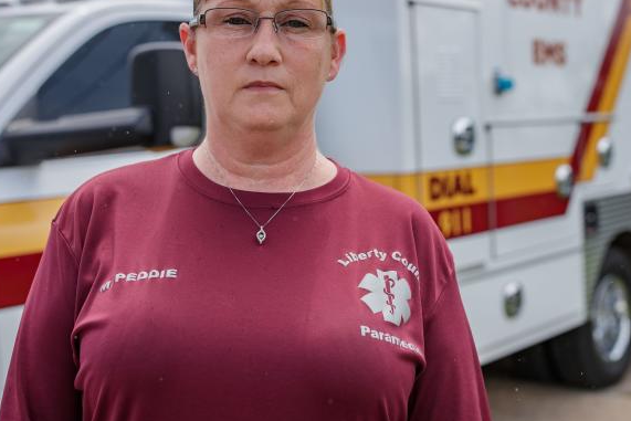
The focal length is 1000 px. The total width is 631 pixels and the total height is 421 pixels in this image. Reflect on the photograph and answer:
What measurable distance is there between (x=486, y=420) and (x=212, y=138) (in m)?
0.65

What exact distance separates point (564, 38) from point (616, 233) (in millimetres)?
1220

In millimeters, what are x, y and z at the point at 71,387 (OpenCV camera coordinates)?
(-373, 270, 1564)

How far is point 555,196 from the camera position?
4.90 m

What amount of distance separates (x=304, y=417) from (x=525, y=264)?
3392 mm

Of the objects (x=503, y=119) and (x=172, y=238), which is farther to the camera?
(x=503, y=119)

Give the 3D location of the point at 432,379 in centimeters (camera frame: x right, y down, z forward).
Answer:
(19, 27, 159)

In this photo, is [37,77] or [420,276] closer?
[420,276]

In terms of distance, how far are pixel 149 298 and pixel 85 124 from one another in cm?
163

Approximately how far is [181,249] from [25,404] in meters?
0.33

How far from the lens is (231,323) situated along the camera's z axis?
4.82ft

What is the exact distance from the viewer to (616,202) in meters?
5.51

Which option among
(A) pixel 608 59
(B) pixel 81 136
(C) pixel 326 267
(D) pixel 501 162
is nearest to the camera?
(C) pixel 326 267

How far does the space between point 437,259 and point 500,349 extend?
3.06 m

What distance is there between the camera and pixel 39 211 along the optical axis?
300cm

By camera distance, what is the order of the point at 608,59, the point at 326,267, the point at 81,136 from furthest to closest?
the point at 608,59, the point at 81,136, the point at 326,267

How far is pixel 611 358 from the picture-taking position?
5.87 metres

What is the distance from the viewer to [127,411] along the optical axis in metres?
1.49

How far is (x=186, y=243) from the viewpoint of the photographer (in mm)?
1527

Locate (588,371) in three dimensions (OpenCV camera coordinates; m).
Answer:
(1.53, 0.90, 5.54)

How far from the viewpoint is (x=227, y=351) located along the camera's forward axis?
1462 mm

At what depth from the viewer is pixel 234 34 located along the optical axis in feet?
5.04
